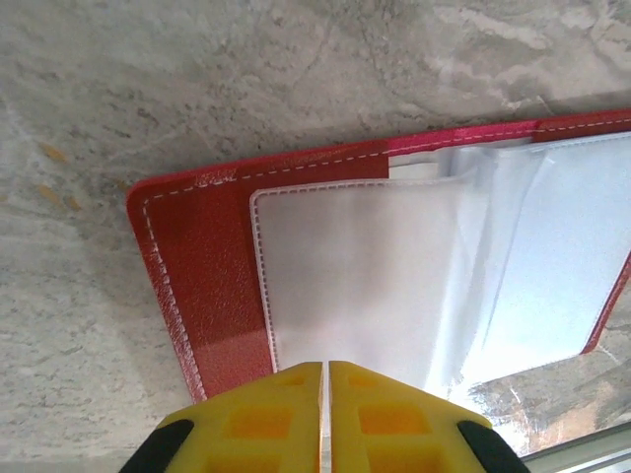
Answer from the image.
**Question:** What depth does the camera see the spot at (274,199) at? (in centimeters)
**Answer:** 9cm

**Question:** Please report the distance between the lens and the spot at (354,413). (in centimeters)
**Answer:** 7cm

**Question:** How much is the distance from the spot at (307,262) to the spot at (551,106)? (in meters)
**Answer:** 0.08m

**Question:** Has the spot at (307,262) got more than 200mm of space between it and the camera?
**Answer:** no

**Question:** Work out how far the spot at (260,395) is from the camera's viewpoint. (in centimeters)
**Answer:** 7cm

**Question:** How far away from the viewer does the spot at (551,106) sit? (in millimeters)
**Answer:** 103mm

